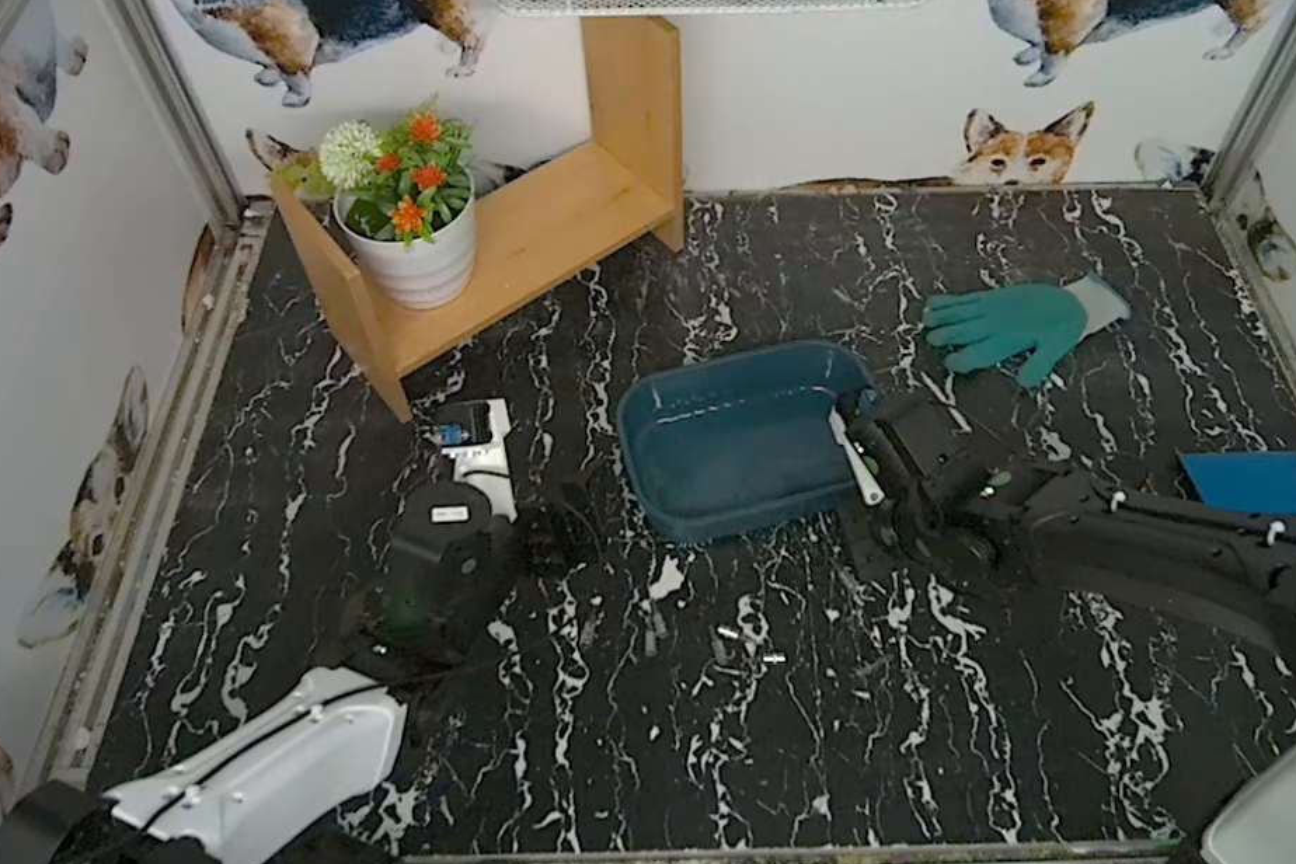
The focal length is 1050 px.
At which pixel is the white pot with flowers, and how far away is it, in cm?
(403, 191), 94.4 cm
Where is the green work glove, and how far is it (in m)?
(1042, 327), 1.101 m
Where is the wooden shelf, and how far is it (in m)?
(554, 216), 1.162 m
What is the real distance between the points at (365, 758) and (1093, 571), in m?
0.436
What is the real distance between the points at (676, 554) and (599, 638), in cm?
10.2
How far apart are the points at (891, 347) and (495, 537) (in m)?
0.508
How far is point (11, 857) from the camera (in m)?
0.437
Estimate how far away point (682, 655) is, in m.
0.893
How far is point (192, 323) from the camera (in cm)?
119.3
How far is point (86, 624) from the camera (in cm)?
96.8
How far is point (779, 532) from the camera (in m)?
0.968
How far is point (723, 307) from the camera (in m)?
1.140
